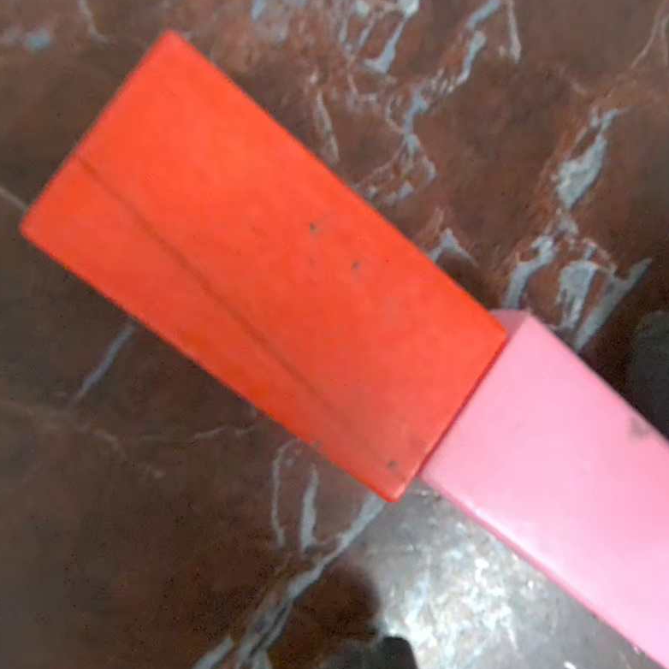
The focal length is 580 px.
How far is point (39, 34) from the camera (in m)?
0.080
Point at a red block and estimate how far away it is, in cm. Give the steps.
Location: (186, 210)
Edges: (90, 128), (462, 406)
Apparent size = √((462 − 90)² + (406 − 128)²) = 464 px
Actual size ≈ 5.9 cm
Distance = focal length × actual size / apparent size = 580 × 5.9 / 464 = 7.4 cm
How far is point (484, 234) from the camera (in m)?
0.099
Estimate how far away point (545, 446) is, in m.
0.088
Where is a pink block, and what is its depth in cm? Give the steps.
Location: (552, 460)
Edges: (534, 563), (644, 421)
Apparent size = √((644 − 534)² + (563 − 421)²) = 180 px
Actual size ≈ 2.8 cm
Distance = focal length × actual size / apparent size = 580 × 2.8 / 180 = 9.0 cm
